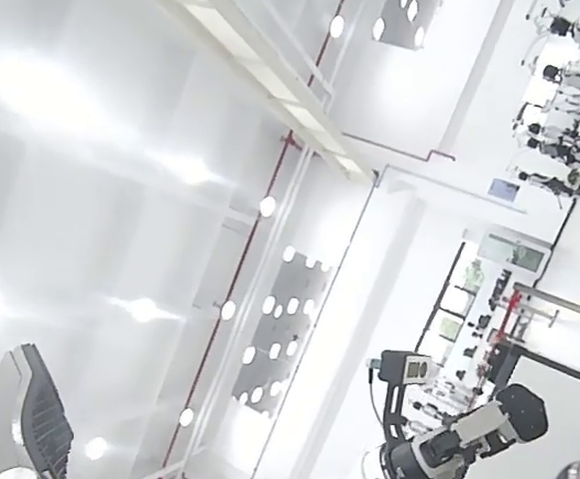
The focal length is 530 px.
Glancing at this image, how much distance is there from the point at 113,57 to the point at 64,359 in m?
2.31

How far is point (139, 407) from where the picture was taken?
4.92 m

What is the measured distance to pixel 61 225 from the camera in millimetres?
3897

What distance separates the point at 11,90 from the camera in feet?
11.19

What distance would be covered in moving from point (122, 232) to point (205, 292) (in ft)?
4.33

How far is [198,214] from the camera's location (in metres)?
5.07

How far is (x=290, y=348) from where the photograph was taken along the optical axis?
618.6 cm

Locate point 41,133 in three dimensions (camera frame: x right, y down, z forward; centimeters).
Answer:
(-166.5, -66.1, 363.0)

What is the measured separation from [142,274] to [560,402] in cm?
408.9

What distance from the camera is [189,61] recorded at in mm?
4590

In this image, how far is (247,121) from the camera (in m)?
5.37

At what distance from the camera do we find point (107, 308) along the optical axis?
14.443ft

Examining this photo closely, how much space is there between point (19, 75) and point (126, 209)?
129.6cm

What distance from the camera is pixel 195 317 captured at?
536.0cm

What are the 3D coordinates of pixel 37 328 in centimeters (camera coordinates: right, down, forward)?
(-186.4, 70.5, 390.9)

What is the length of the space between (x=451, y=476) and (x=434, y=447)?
0.03 metres

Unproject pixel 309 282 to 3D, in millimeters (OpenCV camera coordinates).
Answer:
(217, 599, 6220)
